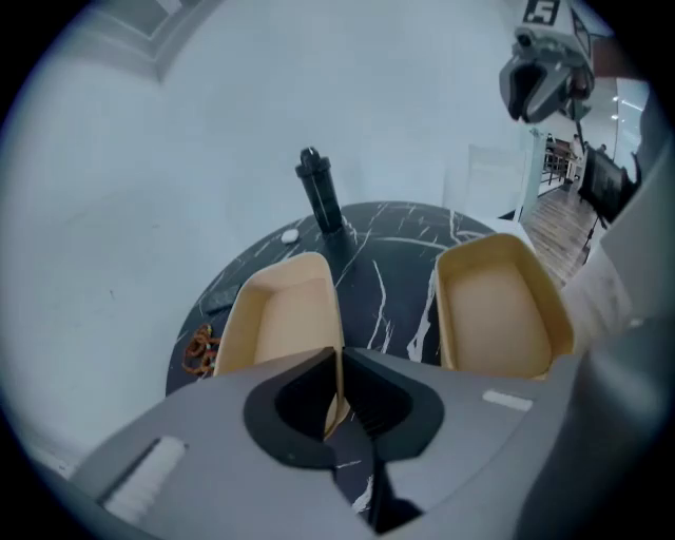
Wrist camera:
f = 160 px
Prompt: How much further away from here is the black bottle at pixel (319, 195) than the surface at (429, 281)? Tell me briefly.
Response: Estimated 0.154 m.

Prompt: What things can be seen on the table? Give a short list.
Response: Two tan bins, a black bottle-like cylinder, a small white object, a dark grey flat object, a brown looped object

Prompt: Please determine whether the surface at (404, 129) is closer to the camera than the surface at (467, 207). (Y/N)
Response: Y

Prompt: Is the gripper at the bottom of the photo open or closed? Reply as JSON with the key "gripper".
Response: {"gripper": "closed"}

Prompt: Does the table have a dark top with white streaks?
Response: Yes, the tabletop is dark with white marble-like streaks.

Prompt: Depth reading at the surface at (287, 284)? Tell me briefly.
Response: 0.192 m or so.

